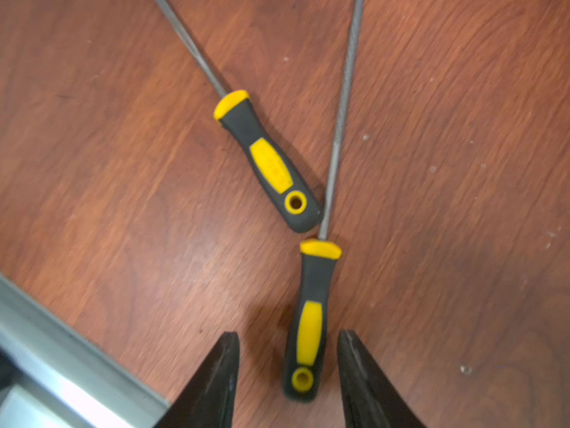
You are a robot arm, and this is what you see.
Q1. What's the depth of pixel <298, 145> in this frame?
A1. About 10.6 centimetres

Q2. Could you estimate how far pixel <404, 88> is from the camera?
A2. About 10.4 centimetres

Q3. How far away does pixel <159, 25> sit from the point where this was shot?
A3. About 11.1 centimetres

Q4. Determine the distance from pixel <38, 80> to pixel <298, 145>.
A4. About 12.4 centimetres

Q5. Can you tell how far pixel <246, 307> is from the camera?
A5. About 10.7 centimetres

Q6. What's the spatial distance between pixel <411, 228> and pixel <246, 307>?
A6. About 8.0 centimetres

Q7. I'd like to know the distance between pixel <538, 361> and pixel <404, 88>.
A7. About 12.5 centimetres

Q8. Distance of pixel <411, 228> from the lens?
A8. About 10.3 centimetres

